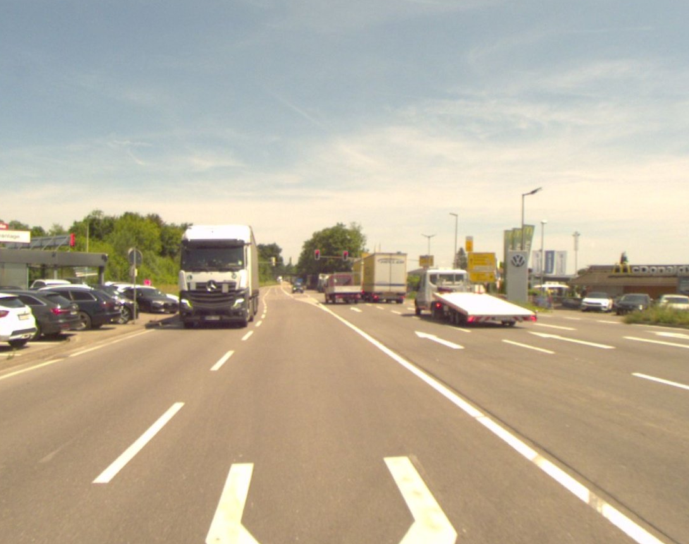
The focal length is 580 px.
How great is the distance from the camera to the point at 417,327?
816 inches

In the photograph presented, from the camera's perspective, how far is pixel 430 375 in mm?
9868

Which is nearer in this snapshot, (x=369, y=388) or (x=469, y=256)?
(x=369, y=388)

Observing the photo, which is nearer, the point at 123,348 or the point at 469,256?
the point at 123,348

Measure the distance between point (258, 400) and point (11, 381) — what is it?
496 cm

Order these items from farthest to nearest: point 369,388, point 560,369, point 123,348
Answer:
point 123,348, point 560,369, point 369,388

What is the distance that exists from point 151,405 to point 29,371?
4.84 m

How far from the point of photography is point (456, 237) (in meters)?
58.7

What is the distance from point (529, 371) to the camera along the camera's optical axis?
10.6 metres

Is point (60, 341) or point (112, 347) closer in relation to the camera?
point (112, 347)

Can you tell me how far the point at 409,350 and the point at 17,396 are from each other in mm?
8440

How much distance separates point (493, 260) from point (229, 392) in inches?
1644

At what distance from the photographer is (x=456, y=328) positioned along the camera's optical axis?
66.0 feet

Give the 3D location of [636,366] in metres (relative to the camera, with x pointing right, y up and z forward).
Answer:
(5.39, -1.79, 11.26)

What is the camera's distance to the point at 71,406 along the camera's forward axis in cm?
779

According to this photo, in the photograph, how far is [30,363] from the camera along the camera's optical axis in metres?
11.6

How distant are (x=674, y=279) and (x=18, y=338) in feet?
172

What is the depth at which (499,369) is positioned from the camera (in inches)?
421

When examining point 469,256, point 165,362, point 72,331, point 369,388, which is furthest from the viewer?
point 469,256

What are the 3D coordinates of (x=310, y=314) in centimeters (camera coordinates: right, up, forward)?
(-198, -227, 2981)

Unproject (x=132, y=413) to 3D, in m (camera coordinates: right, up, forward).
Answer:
(-2.86, -1.88, 7.36)

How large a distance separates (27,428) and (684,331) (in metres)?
19.1

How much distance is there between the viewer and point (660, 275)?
52.6 meters
